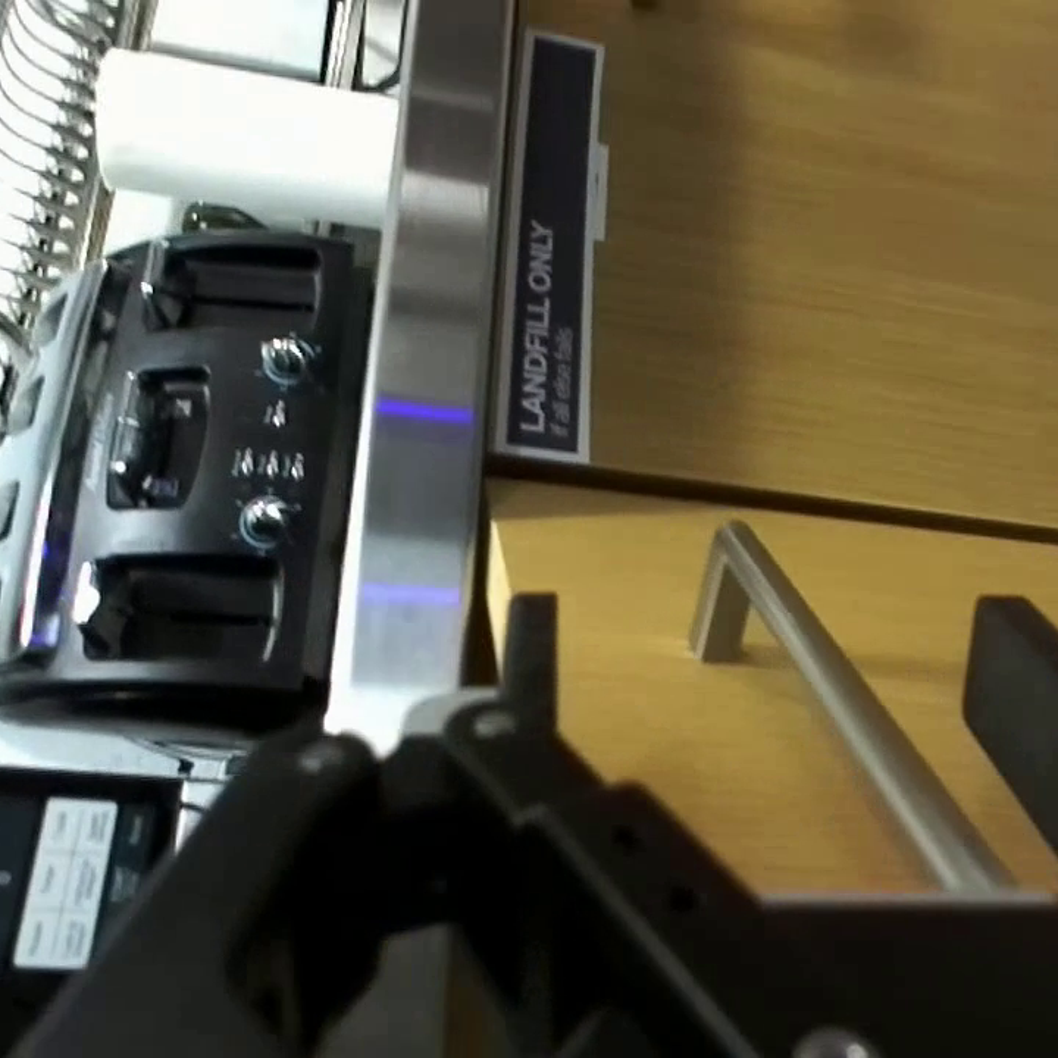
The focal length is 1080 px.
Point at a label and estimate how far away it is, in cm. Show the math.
Pixel: (554, 243)
Edges: (514, 244), (593, 249)
Size in the image = √((593 - 514)² + (249 - 244)²) = 79 px
Real size ≈ 3.0 cm
Distance from the camera = focal length · real size / size in the image = 1080 · 3.0 / 79 = 41.0 cm
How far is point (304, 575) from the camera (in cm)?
54.3
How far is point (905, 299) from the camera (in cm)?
43.1
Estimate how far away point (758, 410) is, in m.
0.399
